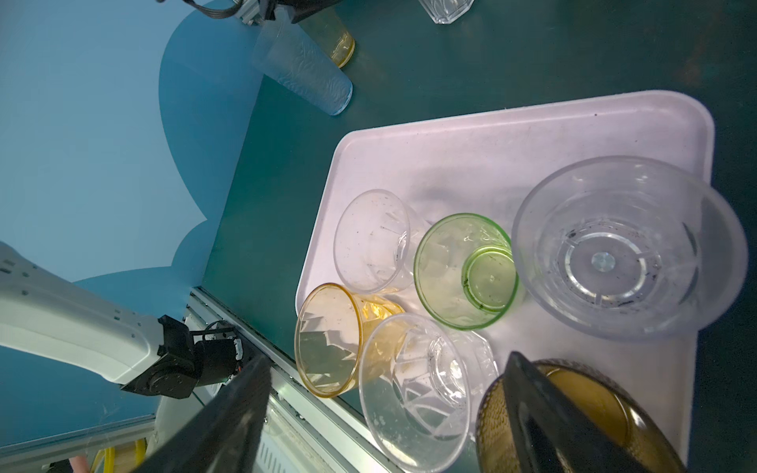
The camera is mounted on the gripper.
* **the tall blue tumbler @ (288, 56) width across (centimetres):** 7.5
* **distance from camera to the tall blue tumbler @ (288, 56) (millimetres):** 359
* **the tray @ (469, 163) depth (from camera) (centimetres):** 28.2
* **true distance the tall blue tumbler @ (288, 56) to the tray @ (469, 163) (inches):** 10.9
